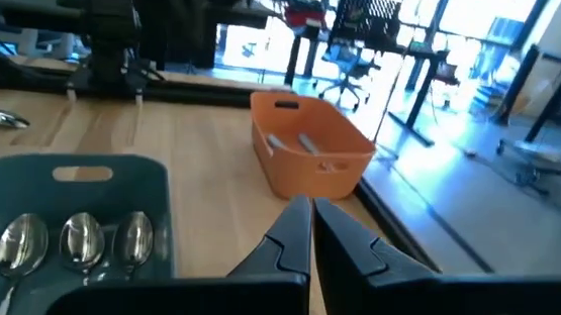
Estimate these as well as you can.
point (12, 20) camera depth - 31.7 inches
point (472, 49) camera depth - 164.1 inches
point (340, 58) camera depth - 133.8 inches
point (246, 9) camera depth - 37.9 inches
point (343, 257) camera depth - 2.7 inches
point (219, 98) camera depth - 25.8 inches
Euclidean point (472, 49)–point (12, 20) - 186.4 inches
